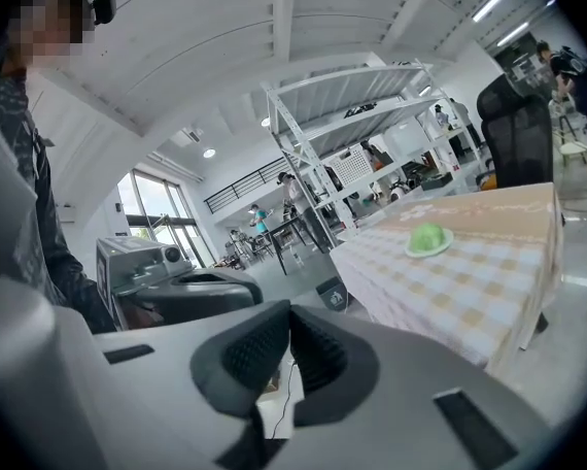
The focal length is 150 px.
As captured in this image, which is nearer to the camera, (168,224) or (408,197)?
(408,197)

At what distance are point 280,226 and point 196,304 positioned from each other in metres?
2.512

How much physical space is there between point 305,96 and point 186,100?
4.486 feet

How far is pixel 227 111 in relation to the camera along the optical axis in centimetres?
431.2

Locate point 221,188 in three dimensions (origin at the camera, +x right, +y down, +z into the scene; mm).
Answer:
(-3219, -2079, 6416)

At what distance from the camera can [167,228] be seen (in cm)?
357.2

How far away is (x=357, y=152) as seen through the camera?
0.896 m

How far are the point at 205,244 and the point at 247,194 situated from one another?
2844 mm

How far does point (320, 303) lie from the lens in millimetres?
1447

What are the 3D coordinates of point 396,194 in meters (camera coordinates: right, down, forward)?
(1.429, -0.542, 1.875)

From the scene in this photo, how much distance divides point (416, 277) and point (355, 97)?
191.6 centimetres

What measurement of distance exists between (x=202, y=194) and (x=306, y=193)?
6.684 meters

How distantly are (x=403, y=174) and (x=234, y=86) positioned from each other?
13.425 feet

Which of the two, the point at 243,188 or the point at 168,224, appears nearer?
the point at 168,224

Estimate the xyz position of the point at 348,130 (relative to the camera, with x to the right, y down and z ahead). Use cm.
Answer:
(46.5, -86.6, 109.9)

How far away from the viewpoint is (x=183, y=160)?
5069 mm

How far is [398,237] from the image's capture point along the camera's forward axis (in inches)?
21.89

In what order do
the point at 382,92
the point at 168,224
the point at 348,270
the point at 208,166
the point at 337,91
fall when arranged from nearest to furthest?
1. the point at 348,270
2. the point at 337,91
3. the point at 382,92
4. the point at 168,224
5. the point at 208,166

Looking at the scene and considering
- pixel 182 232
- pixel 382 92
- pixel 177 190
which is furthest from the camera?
pixel 177 190

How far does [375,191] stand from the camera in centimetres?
445.7

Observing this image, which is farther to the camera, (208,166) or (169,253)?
(208,166)

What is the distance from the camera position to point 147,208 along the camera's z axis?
345.4cm

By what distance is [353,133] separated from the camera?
4.039ft
